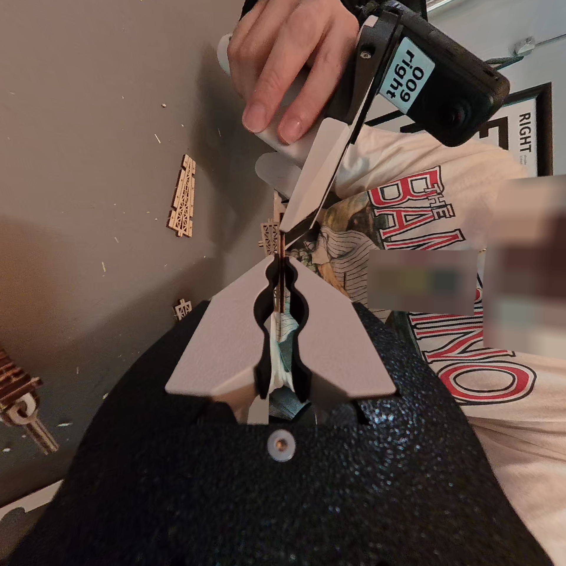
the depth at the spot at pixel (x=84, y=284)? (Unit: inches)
4.5 inches
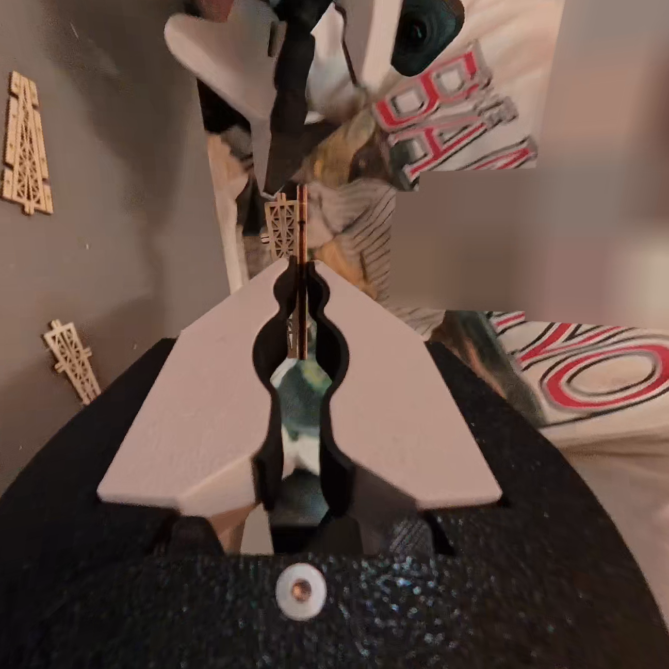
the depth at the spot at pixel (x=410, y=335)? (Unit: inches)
4.0 inches
